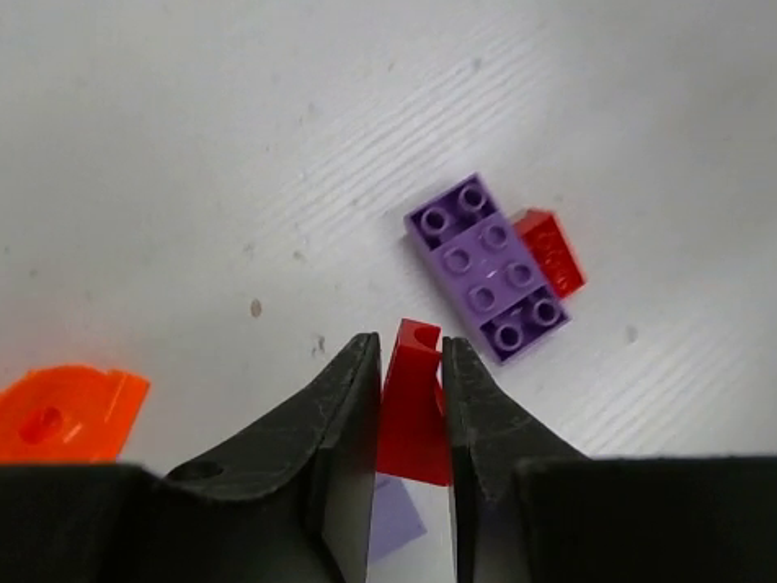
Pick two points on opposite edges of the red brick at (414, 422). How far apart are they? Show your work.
True size ≈ 3.8 cm
Edges: (414, 320), (414, 480)
Size in pixels = 480 - 320 = 160 px
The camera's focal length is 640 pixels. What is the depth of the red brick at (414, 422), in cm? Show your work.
Depth = focal length · true size / size in pixels = 640 · 3.8 / 160 = 15.2 cm
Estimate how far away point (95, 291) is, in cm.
22.7
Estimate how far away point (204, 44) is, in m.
0.243
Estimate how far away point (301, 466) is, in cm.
7.6
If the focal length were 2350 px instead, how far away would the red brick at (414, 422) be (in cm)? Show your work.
Depth = focal length · true size / size in pixels = 2350 · 3.8 / 160 = 55.8 cm
